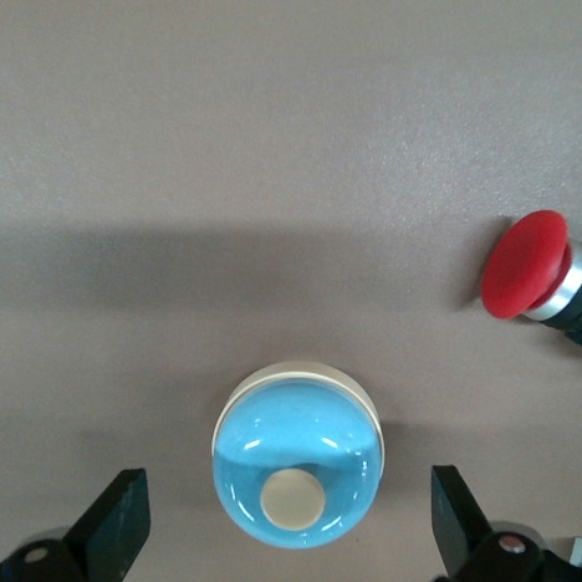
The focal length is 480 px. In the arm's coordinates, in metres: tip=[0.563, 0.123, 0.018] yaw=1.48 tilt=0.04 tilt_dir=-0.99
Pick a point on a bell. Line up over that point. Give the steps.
Bell: pixel (297, 470)
Spot straight below the gripper: (289, 475)
Error right in the image ≈ 0.004 m
Error up in the image ≈ 0.009 m
Image right, in the arm's axes = (cos(yaw), sin(yaw)) = (cos(1.48), sin(1.48)) = (0.091, 0.996)
Image up, in the arm's axes = (-sin(yaw), cos(yaw)) = (-0.996, 0.091)
Move = error right × image right + error up × image up = 0.004 × (0.091, 0.996) + 0.009 × (-0.996, 0.091) = (-0.009, 0.005) m
Target = tip + move = (0.563, 0.123) + (-0.009, 0.005) = (0.554, 0.128) m
Distance to move = √((-0.009)² + 0.005²) = 0.010 m
Lined up before the move (within 0.02 m)? 0.010 < 0.02, so yes
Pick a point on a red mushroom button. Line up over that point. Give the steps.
Red mushroom button: pixel (544, 267)
Spot straight below the gripper: (289, 475)
Error right in the image ≈ 0.079 m
Error up in the image ≈ 0.070 m
Image right, in the arm's axes = (cos(yaw), sin(yaw)) = (cos(1.48), sin(1.48)) = (0.091, 0.996)
Image up, in the arm's axes = (-sin(yaw), cos(yaw)) = (-0.996, 0.091)
Move = error right × image right + error up × image up = 0.079 × (0.091, 0.996) + 0.070 × (-0.996, 0.091) = (-0.063, 0.085) m
Target = tip + move = (0.563, 0.123) + (-0.063, 0.085) = (0.500, 0.208) m
Distance to move = √((-0.063)² + 0.085²) = 0.106 m
Lined up before the move (within 0.02 m)? 0.106 ≥ 0.02, so no
